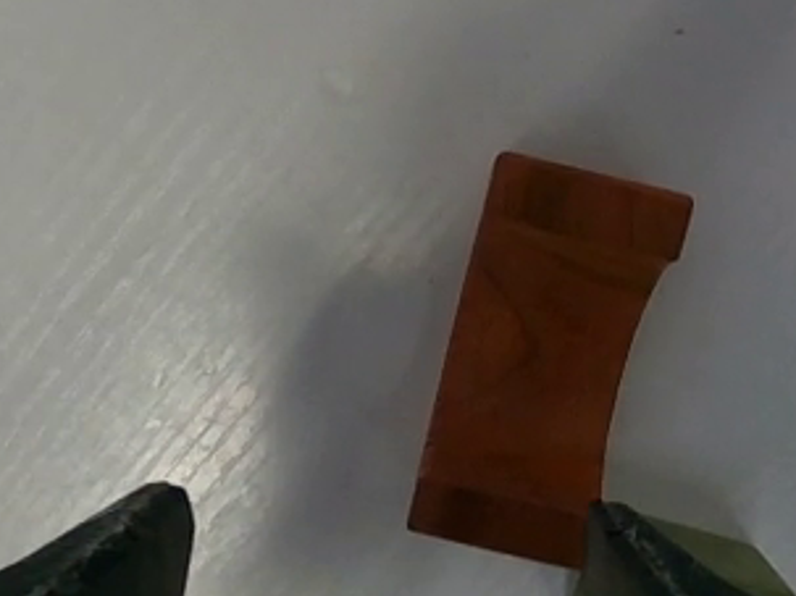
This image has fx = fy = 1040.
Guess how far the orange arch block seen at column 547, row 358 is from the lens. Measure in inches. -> It's about 6.6 in away.
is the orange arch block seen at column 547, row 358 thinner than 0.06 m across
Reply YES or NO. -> YES.
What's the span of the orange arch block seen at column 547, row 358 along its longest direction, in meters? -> around 0.061 m
